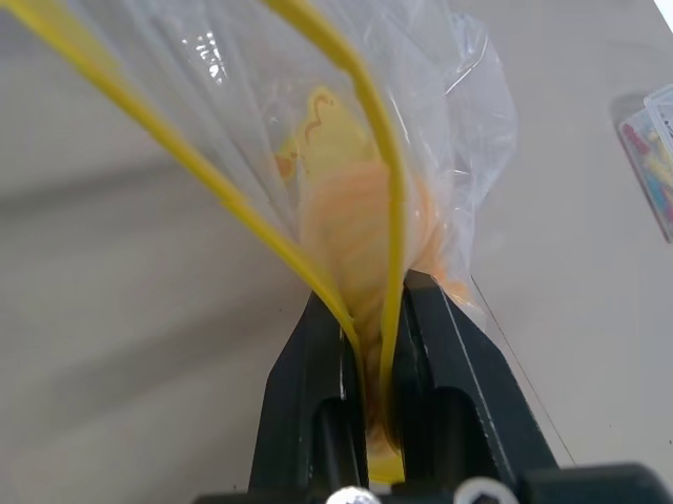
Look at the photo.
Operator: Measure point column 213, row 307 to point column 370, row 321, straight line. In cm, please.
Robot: 5.5
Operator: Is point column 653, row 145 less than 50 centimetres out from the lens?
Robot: Yes
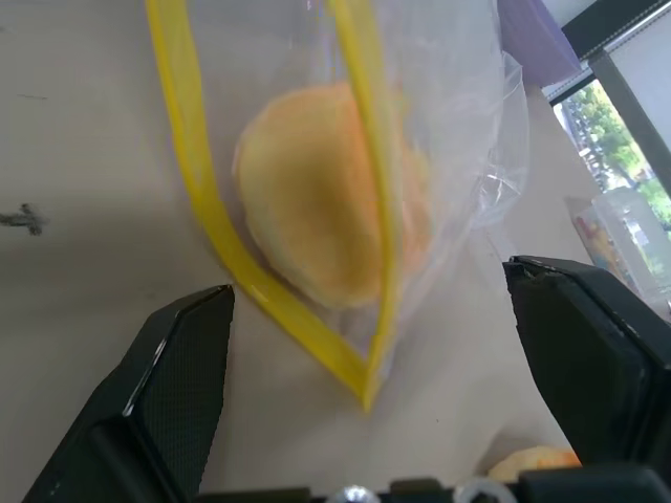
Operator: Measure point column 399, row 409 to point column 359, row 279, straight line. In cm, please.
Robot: 5.0
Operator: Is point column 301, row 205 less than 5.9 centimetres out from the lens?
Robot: No
